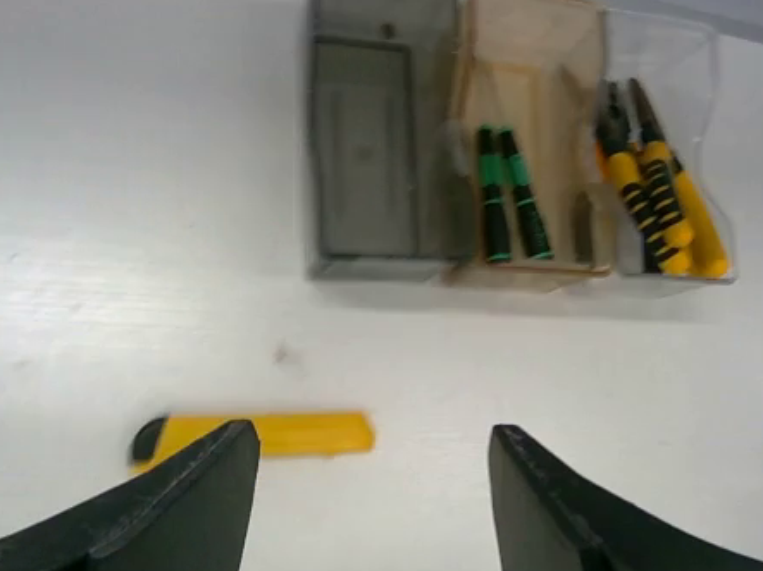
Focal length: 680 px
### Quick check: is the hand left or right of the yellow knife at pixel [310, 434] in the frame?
Right.

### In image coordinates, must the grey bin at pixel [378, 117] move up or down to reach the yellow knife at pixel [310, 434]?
Down.

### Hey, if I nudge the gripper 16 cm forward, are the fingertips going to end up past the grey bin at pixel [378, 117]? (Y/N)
N.

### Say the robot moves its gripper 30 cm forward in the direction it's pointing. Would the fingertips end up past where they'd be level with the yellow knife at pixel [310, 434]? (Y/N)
Y.

